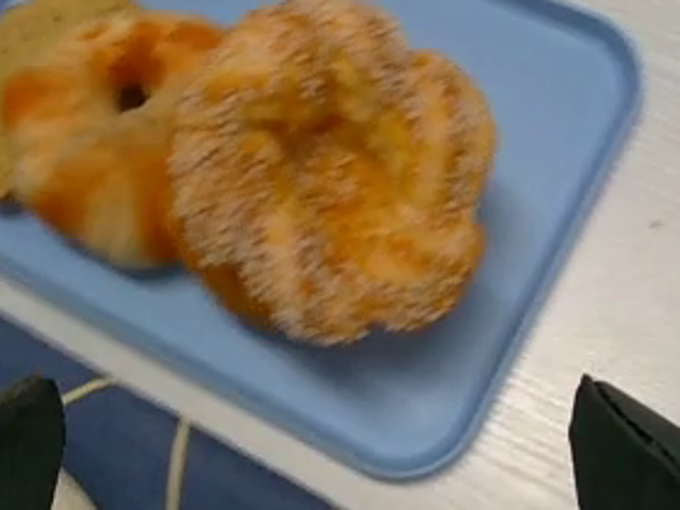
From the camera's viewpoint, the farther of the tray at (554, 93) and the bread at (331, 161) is the tray.
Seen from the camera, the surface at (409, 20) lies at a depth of 43.7 centimeters.
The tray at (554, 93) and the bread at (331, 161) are 12.4 centimeters apart.
